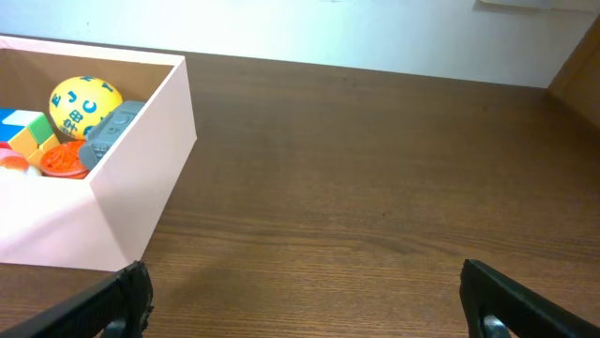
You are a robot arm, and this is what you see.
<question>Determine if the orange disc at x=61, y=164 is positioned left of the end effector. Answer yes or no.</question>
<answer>Yes.</answer>
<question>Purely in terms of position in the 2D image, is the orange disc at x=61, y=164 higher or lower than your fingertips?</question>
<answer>Higher.</answer>
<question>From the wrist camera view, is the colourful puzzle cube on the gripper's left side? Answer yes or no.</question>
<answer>Yes.</answer>
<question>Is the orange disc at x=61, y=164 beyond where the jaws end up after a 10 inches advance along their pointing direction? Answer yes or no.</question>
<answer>No.</answer>
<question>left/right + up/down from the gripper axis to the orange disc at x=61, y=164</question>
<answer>8.8 inches to the left, 1.7 inches down.</answer>
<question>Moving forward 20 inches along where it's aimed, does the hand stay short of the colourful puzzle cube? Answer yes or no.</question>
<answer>No.</answer>
